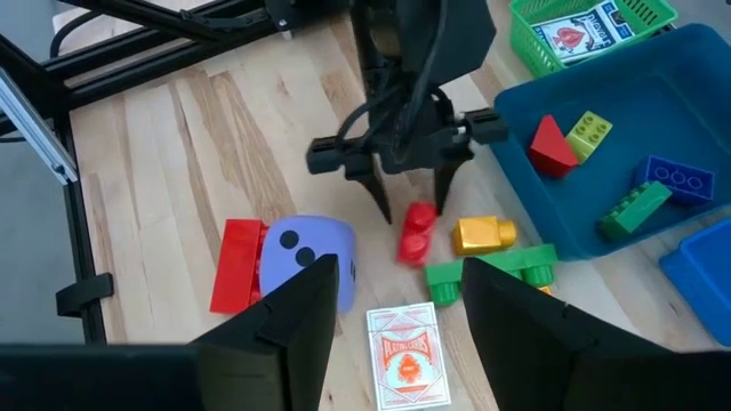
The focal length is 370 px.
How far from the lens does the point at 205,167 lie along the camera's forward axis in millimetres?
446

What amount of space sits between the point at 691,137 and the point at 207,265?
0.565 meters

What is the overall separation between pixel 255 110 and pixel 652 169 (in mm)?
463

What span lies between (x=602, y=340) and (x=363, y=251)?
1.126 feet

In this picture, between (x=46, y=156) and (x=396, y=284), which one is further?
(x=46, y=156)

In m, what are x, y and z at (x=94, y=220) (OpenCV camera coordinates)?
(-0.317, 0.016, 0.430)

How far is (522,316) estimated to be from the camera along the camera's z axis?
0.236ft

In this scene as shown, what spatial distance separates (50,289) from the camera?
127.8cm

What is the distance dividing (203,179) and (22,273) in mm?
1369

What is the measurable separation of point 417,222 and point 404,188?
66 millimetres

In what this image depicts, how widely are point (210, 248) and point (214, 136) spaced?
14.4 cm

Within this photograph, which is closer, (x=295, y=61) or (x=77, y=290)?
(x=77, y=290)

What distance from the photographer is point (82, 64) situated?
1.611ft

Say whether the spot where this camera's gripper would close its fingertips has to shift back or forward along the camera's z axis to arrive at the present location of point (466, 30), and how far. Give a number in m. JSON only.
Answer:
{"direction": "forward", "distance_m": 0.118}

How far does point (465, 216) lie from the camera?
0.406 meters

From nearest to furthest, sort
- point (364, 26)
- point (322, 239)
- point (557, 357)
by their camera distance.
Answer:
point (557, 357)
point (364, 26)
point (322, 239)

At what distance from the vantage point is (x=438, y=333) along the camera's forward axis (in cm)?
34.8

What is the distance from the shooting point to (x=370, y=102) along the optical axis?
0.304 meters

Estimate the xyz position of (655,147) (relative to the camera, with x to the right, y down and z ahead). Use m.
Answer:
(0.331, -0.068, 0.419)

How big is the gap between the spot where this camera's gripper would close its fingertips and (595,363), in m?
0.061

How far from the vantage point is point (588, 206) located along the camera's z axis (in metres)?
0.401

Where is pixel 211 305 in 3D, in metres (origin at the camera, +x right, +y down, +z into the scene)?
(-0.148, 0.095, 0.357)

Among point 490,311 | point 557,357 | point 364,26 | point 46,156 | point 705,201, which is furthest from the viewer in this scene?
point 46,156

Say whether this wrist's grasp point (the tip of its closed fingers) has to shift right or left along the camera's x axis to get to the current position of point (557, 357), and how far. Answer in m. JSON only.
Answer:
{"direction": "right", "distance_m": 0.021}

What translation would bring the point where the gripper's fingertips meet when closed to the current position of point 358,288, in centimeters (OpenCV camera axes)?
(-1.8, 6.6, 27.7)

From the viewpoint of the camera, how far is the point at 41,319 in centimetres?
124.3

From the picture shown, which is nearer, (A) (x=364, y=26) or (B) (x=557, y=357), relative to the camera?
(B) (x=557, y=357)
